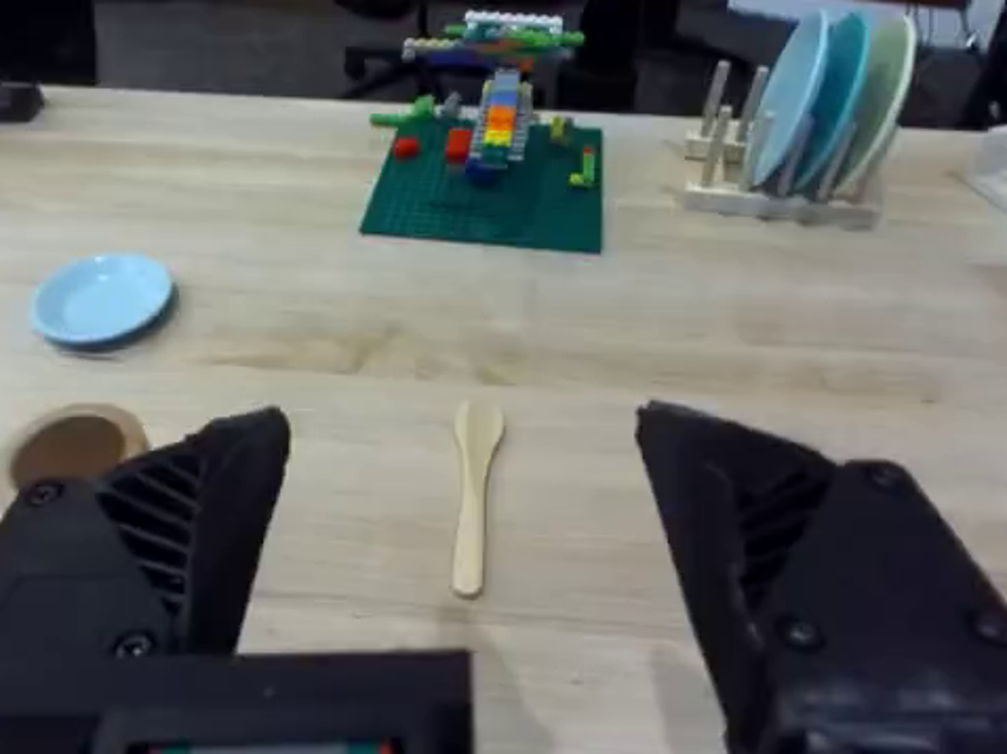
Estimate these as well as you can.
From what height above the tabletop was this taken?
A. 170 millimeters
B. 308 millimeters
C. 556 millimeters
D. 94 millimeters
B.
